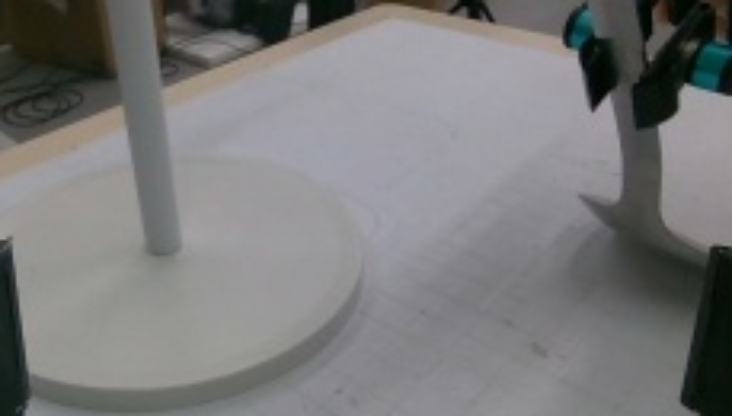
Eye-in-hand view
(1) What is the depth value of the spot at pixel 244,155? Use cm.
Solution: 47.7cm from the camera.
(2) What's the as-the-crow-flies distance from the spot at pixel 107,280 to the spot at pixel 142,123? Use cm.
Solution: They're about 8.2cm apart.
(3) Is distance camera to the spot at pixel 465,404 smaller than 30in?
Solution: yes
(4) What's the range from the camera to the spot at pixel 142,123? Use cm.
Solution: Approximately 31.5cm.
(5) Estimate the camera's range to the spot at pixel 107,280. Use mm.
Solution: It's 335mm away.
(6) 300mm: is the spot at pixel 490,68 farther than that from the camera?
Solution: yes
